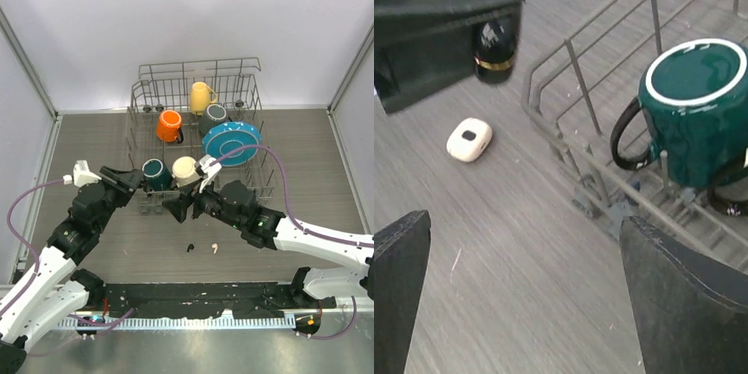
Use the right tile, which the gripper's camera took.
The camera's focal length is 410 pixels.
Question: How far laterally do the gripper fingers have to travel to be aligned with the white case located at [469, 139] in centimetres? Return JSON. Positive means right.
Answer: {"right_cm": -6.7}

Question: What advance is still needed to bring the fingertips level with the white case located at [469, 139] in centimetres? Return JSON.
Answer: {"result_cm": 25.1}

